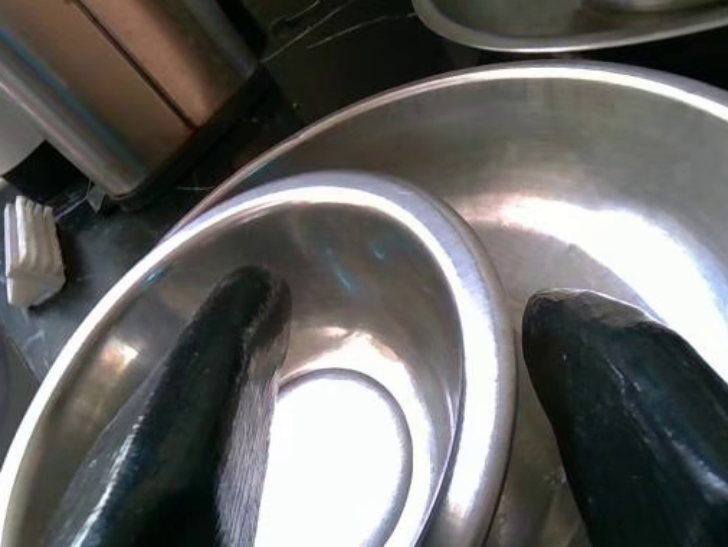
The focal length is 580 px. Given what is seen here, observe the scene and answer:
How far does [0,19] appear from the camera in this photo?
228 millimetres

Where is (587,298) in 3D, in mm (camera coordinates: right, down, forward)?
(35, 4, 91)

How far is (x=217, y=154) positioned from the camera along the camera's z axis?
0.279m

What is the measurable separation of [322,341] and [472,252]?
0.212 ft

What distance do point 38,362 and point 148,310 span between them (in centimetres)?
14.5

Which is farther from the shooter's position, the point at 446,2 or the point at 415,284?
the point at 446,2

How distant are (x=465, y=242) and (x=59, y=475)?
120 millimetres

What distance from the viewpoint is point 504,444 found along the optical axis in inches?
2.90

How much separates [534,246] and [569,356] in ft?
0.232

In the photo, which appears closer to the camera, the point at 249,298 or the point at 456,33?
the point at 249,298

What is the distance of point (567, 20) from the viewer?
0.189 meters

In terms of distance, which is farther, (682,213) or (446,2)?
(446,2)

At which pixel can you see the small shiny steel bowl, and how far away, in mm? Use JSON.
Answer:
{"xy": [308, 362], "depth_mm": 154}

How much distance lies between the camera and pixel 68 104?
0.257 meters

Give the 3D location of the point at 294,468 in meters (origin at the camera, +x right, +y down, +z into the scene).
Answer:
(-0.017, 0.049, 0.143)

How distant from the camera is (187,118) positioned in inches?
11.06

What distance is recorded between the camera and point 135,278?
0.150m

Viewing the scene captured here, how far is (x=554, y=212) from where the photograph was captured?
150 mm
